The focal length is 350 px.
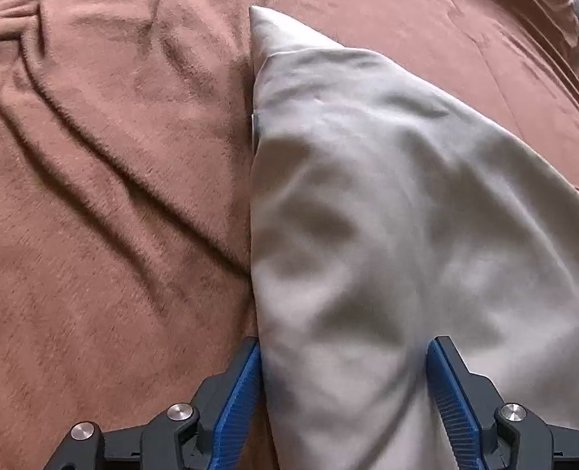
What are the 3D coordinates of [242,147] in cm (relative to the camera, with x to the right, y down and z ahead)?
(-2.2, -3.9, 15.1)

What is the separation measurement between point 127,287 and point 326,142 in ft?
0.293

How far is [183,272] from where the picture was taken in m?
0.126

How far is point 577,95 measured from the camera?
38.1 centimetres

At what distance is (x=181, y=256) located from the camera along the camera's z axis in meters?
0.127

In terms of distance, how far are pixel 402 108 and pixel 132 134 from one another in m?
0.116

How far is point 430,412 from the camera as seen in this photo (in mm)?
108

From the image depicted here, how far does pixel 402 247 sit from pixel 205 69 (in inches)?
5.01

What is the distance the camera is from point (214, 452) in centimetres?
6.8

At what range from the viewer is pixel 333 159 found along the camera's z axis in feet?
0.396

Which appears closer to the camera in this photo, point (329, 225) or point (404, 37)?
point (329, 225)

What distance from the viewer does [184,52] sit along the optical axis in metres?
0.157

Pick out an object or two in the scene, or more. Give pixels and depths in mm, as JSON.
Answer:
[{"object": "bed", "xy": [56, 198], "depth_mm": 117}, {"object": "pale garment", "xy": [399, 228], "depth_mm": 119}]

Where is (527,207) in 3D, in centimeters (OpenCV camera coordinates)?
(11.9, -1.5, 14.7)

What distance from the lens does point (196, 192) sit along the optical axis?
0.447 ft

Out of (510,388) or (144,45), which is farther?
(144,45)

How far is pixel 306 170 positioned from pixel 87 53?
0.437 feet

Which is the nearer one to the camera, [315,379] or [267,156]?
[315,379]
